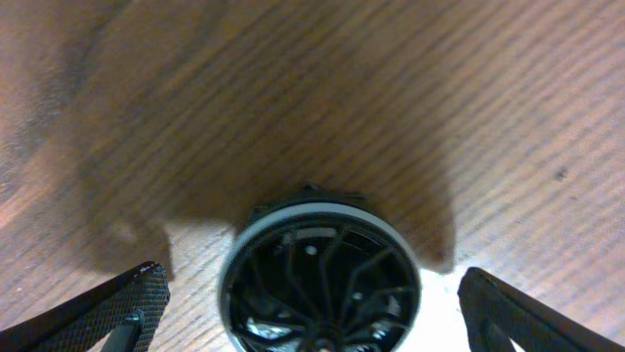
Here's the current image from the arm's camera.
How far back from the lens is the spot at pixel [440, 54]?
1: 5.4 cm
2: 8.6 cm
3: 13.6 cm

2

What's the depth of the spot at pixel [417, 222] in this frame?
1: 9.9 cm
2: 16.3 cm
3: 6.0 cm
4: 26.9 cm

1

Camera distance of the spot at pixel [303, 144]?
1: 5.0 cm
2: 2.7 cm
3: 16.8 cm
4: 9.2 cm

4

